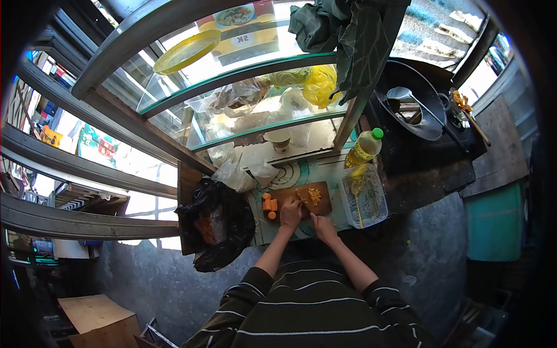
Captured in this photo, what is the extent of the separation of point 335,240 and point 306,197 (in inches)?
7.09

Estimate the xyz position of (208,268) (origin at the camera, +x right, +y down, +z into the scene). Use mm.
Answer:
(-188, 267, 461)

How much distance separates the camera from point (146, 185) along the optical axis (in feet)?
1.359

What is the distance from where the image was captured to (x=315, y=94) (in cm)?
41.5

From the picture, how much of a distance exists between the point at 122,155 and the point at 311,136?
236.9 cm

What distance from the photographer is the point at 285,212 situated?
0.532 meters

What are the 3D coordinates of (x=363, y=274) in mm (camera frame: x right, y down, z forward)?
(217, 225, 336)

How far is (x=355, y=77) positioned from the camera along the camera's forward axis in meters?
0.197

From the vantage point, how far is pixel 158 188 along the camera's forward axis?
0.465 meters

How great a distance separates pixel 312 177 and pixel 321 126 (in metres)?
0.196

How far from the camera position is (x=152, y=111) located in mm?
266

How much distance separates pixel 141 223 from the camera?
0.367 meters

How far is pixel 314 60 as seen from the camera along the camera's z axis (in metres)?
0.252

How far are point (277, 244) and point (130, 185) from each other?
450 mm

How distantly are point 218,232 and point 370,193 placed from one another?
534mm

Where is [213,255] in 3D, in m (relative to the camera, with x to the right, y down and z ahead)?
(-0.162, 0.214, 0.450)

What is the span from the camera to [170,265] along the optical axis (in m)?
1.368
